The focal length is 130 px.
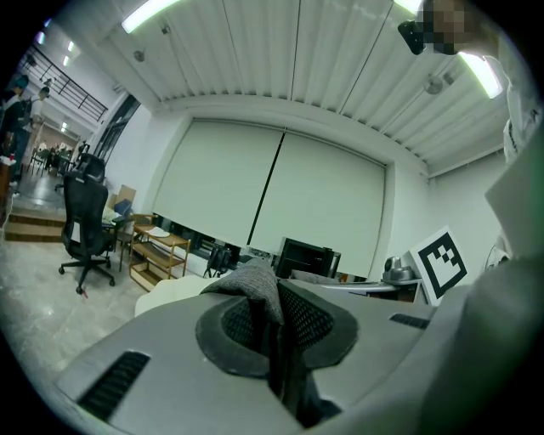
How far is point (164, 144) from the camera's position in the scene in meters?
1.510

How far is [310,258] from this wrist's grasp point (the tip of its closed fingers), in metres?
1.066

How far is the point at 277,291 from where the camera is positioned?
3.83 inches

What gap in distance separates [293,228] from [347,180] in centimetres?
100.4

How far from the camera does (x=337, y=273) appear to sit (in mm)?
1519

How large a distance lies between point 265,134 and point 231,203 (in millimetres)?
1121

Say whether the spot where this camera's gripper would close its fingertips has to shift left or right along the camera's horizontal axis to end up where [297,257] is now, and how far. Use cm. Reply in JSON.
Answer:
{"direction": "right", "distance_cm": 20.5}

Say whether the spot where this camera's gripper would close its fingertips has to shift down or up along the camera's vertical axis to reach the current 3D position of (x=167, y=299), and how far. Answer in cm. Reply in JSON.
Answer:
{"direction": "down", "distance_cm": 61.0}

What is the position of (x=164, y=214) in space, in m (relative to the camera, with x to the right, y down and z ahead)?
(-1.641, -0.025, 1.595)

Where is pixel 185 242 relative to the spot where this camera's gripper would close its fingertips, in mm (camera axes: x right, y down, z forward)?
(-893, 214, 1026)

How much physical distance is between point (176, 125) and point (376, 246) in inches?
141.67

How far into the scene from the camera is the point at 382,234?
145.5 centimetres

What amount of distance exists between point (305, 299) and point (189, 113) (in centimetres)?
285.1

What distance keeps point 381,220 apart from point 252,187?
6.112ft

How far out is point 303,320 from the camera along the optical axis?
66 millimetres

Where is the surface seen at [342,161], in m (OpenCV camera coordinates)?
(0.998, -0.795, 1.633)

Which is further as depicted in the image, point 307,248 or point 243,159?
point 243,159

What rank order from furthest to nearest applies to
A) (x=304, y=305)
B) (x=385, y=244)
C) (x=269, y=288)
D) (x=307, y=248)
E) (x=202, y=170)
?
(x=202, y=170) → (x=385, y=244) → (x=307, y=248) → (x=269, y=288) → (x=304, y=305)

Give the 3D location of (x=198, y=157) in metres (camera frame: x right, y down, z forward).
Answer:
(-1.130, -0.885, 1.678)

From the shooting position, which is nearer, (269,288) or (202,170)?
(269,288)

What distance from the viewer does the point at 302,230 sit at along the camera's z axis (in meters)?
1.539

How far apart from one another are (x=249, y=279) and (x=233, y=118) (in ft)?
7.752

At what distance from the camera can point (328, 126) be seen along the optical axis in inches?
56.33

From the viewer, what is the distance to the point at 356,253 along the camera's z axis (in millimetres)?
1491

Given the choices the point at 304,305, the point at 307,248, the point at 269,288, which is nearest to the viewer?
the point at 304,305

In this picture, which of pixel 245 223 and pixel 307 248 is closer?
pixel 307 248

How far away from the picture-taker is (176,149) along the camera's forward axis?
5.586 feet
